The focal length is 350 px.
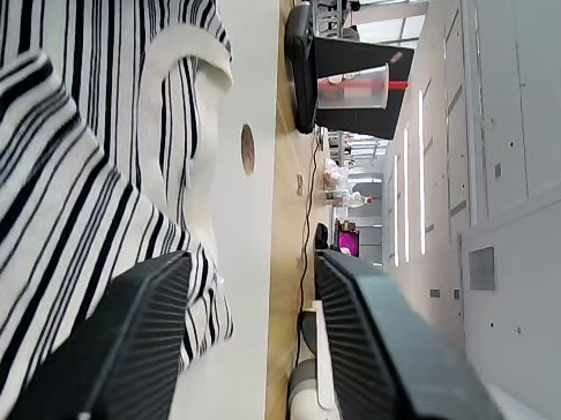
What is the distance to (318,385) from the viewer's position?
20.71 inches

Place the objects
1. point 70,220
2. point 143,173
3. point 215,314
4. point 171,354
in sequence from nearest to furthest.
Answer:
point 171,354, point 70,220, point 143,173, point 215,314

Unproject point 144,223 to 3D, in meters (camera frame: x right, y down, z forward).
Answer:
(-0.059, 0.006, 0.148)

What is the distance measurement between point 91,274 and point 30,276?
2.3 cm

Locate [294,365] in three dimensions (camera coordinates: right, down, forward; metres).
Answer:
(0.027, 0.292, 0.640)

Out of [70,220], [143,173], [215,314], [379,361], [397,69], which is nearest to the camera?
[379,361]

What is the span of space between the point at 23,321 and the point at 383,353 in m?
0.096

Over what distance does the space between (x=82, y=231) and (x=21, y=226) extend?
0.072 ft

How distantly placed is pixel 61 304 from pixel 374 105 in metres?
0.777

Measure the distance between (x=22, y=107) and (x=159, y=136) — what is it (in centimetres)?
8.2

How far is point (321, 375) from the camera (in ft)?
1.757

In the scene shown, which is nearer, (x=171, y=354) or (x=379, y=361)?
(x=379, y=361)

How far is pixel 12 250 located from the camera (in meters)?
0.091

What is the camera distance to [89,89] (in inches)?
5.03

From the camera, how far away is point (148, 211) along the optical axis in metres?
0.152

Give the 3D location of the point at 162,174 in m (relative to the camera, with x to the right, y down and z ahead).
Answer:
(-0.061, -0.018, 0.178)

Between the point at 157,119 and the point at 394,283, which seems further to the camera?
the point at 157,119

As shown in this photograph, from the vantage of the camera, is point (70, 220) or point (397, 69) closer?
point (70, 220)

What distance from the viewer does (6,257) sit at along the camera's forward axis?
0.090 metres

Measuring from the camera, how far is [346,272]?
79 mm

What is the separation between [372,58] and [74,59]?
794mm

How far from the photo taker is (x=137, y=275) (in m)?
0.079

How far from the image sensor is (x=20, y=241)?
9.4 cm
